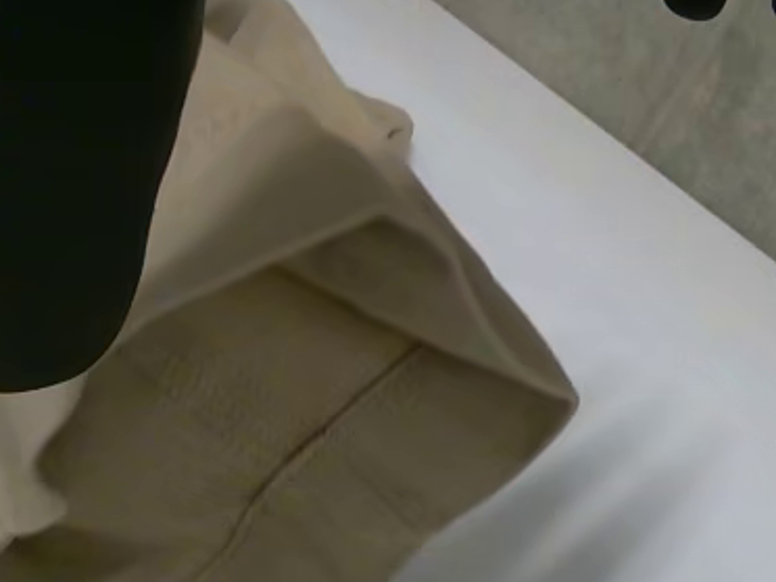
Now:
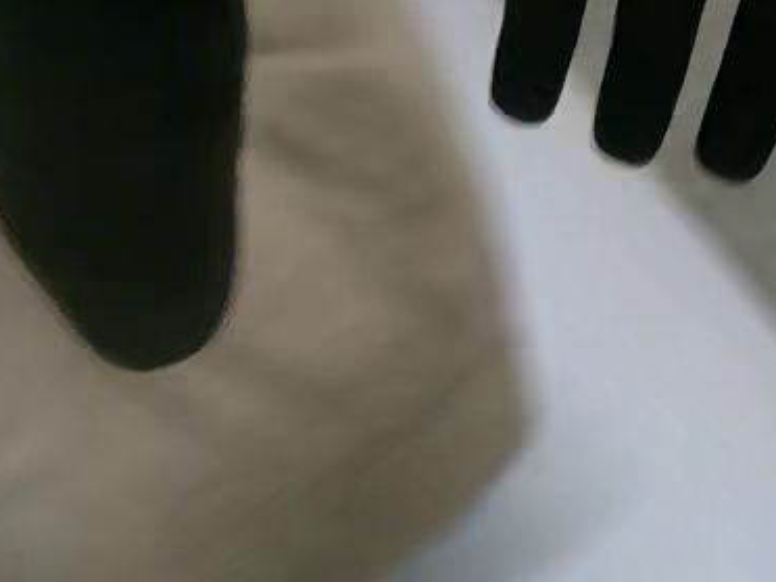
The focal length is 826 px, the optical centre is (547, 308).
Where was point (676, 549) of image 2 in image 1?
[745, 486]
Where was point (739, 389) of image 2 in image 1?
[757, 328]
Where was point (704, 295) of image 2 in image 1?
[694, 249]
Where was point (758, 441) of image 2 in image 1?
out of view
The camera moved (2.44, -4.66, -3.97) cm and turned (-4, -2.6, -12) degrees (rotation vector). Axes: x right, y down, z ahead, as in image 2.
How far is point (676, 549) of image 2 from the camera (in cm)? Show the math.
In image 1: (745, 486)
Lens distortion: small
Without the rotation = (745, 486) rotated by (4, 2.6, 12) degrees = (746, 469)
Shift in y = 469 − 549 = -80 px
Pixels from centre = 469 − 308 = 161 px
Depth = (focal length × move down − pixels from centre × move ahead) / shift = (826 × (-4.66) − 161 × (-3.97)) / (-80) = (-3849.16 − (-639.17)) / (-80) = -3209.99 / (-80) = 40.1 cm
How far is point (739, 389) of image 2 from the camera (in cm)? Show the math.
In image 1: (757, 328)
Lens distortion: small
Without the rotation = (757, 328) rotated by (4, 2.6, 12) degrees = (794, 318)
Shift in y = 318 − 389 = -71 px
Pixels from centre = 318 − 308 = 10 px
Depth = (focal length × move down − pixels from centre × move ahead) / shift = (826 × (-4.66) − 10 × (-3.97)) / (-71) = (-3849.16 − (-39.7)) / (-71) = -3809.46 / (-71) = 53.7 cm
